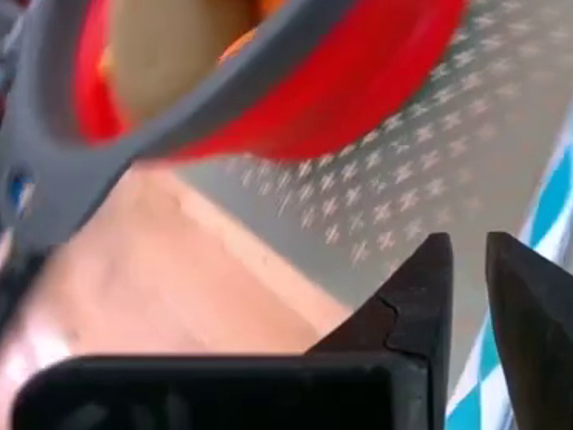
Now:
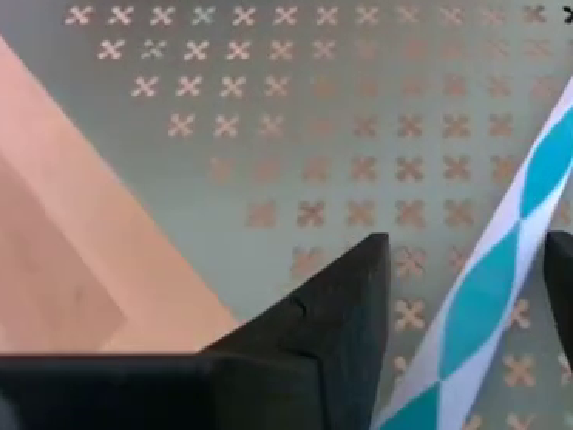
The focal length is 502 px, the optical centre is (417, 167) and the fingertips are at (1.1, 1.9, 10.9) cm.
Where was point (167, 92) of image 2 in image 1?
[375, 248]
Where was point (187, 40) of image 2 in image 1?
[375, 206]
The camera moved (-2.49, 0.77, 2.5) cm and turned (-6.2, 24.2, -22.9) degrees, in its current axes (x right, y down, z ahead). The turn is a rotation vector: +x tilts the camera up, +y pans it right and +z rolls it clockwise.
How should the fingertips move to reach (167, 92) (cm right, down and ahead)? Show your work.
Match in image 1: (375, 248)
Lens distortion: small
Without the rotation = (375, 248) rotated by (6.2, -24.2, 22.9) degrees = (124, 129)
Parallax in x = 124 − 167 = -43 px
Pixels from centre = 124 − 417 = -293 px
Depth = (focal length × move right − pixels from centre × move ahead) / parallax = (502 × (-2.49) − (-293) × 2.5) / (-43) = (-1249.98 − (-732.5)) / (-43) = -517.48 / (-43) = 12.0 cm
Right of the camera = (x − centre x) × depth / focal length = (167 − 417) × 12.0 / 502 = -6.0 cm
Down from the camera = (y − centre y) × depth / focal length = (92 − 167) × 12.0 / 502 = -1.8 cm
Offset = (right, down, depth) − fingertips = (-6.0, -1.8, 12.0) − (1.1, 1.9, 10.9) = (-7.1, -3.7, 1.1) cm
Between the fingers? no
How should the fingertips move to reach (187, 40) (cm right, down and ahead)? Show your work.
Match in image 1: (375, 206)
Lens distortion: small
Without the rotation = (375, 206) rotated by (6.2, -24.2, 22.9) degrees = (142, 85)
Parallax in x = 142 − 187 = -45 px
Pixels from centre = 142 − 417 = -275 px
Depth = (focal length × move right − pixels from centre × move ahead) / parallax = (502 × (-2.49) − (-275) × 2.5) / (-45) = (-1249.98 − (-687.5)) / (-45) = -562.48 / (-45) = 12.5 cm
Right of the camera = (x − centre x) × depth / focal length = (187 − 417) × 12.5 / 502 = -5.7 cm
Down from the camera = (y − centre y) × depth / focal length = (40 − 167) × 12.5 / 502 = -3.2 cm
Offset = (right, down, depth) − fingertips = (-5.7, -3.2, 12.5) − (1.1, 1.9, 10.9) = (-6.8, -5.1, 1.6) cm
Between the fingers? no
